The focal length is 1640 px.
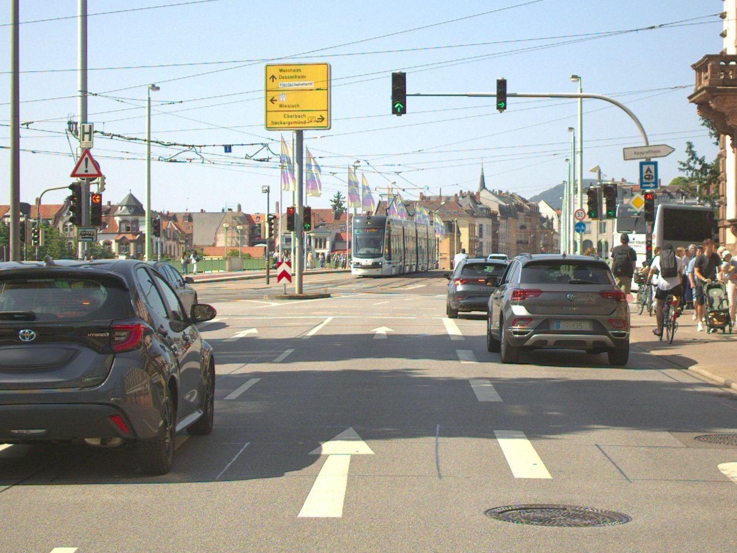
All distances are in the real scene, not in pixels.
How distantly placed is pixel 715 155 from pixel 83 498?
40527 millimetres

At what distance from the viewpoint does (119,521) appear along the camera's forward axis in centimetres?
917

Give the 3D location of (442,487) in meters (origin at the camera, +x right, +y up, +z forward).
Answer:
(0.47, -1.34, 10.47)

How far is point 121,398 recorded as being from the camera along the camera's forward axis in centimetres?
1027

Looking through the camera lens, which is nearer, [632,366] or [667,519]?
[667,519]

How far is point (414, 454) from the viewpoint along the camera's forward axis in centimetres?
1218

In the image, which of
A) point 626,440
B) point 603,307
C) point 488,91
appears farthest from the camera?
point 488,91

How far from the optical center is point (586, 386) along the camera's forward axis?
19.0 meters

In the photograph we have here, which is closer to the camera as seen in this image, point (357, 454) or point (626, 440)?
point (357, 454)

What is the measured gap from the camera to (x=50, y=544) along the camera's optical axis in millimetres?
8498

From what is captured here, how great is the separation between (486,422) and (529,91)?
30276 millimetres

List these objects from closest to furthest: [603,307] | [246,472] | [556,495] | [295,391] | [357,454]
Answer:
1. [556,495]
2. [246,472]
3. [357,454]
4. [295,391]
5. [603,307]

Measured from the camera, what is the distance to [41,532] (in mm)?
8812

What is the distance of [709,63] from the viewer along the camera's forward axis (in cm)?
4166

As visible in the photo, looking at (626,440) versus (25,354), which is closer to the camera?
(25,354)

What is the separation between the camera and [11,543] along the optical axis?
27.9ft

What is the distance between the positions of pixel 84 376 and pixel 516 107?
3432cm

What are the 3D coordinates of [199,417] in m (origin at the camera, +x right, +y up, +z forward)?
(-1.28, -1.06, 12.47)

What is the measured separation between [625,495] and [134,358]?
3210 mm

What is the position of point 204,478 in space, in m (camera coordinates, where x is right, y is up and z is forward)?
(-1.08, -1.33, 10.83)

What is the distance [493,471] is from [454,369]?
33.1 feet

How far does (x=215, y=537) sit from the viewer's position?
337 inches

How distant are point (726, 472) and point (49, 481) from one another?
4.67 m
